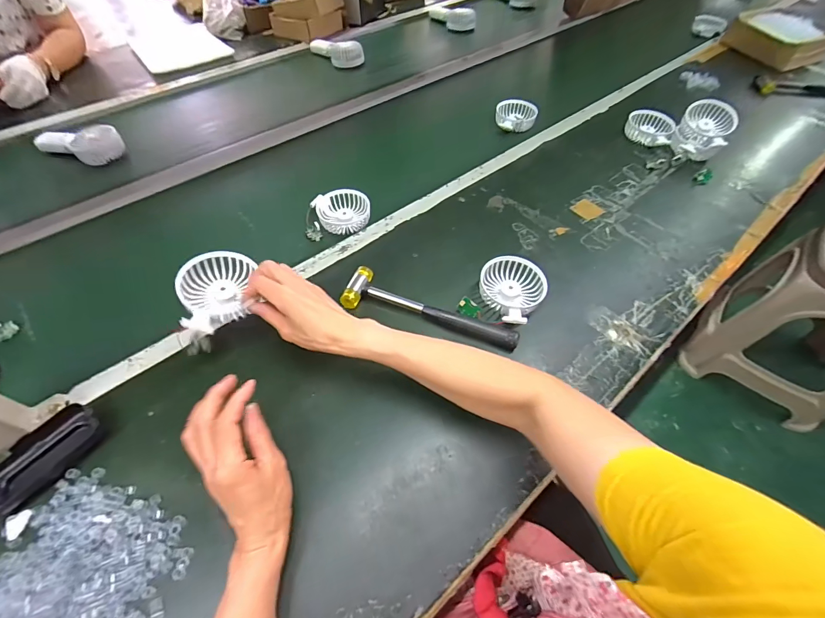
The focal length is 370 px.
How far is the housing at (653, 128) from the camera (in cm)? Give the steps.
Edges: (624, 127), (676, 127)
Actual size ≈ 11.0 cm
Size in the image = 676 - 624 = 52 px
Depth = focal length × actual size / size in the image = 370 × 11.0 / 52 = 78.3 cm
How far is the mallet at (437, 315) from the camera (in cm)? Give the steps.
Edges: (345, 288), (518, 334)
Actual size ≈ 24.3 cm
Size in the image = √((518 - 345)² + (334 - 288)²) = 179 px
Depth = focal length × actual size / size in the image = 370 × 24.3 / 179 = 50.2 cm
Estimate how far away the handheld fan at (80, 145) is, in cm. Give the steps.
Edges: (38, 149), (121, 137)
Actual size ≈ 17.4 cm
Size in the image = √((121 - 38)² + (149 - 137)²) = 84 px
Depth = focal length × actual size / size in the image = 370 × 17.4 / 84 = 76.6 cm
